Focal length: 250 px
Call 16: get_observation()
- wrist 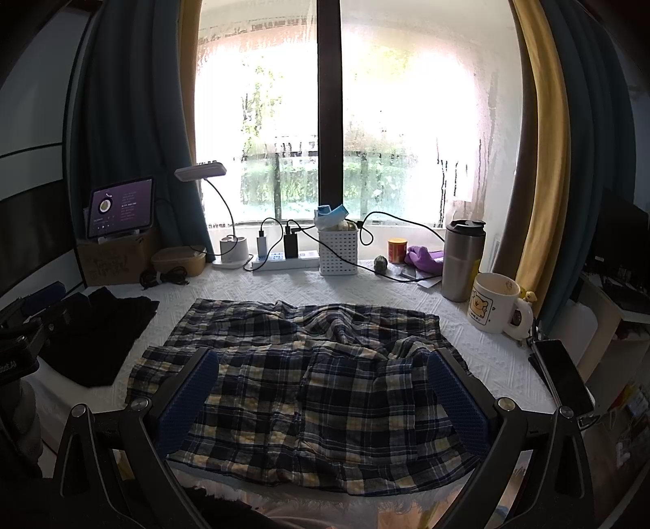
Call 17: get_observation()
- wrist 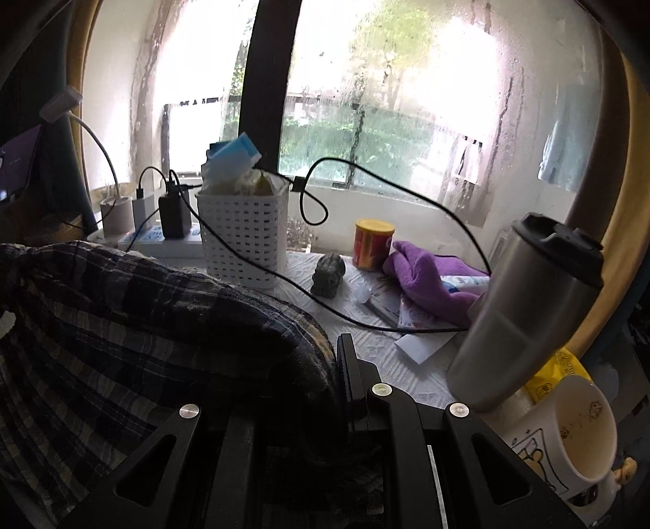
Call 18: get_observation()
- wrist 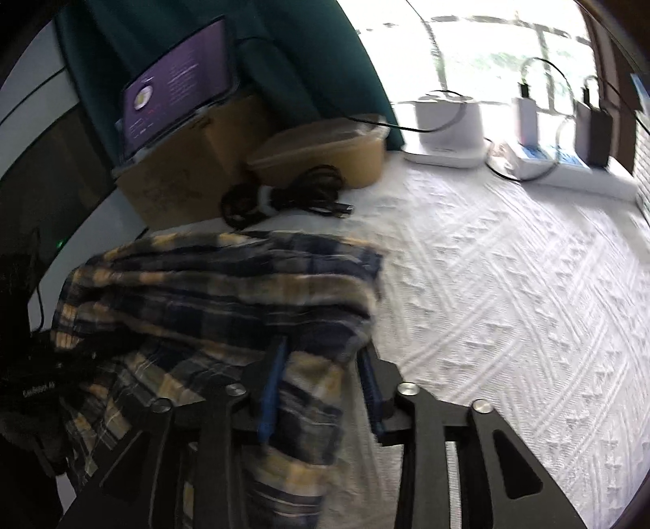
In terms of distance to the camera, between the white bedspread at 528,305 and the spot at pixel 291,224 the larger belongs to the spot at pixel 291,224.
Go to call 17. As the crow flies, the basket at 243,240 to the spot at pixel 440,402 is 10.0 inches.
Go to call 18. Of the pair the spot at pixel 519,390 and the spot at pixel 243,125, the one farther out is the spot at pixel 243,125.
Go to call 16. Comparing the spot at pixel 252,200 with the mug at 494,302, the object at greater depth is the spot at pixel 252,200.
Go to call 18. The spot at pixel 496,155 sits 8.4 inches from the camera.
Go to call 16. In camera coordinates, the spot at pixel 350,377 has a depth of 10.2 inches.
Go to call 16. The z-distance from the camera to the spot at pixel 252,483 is 7.1 inches.
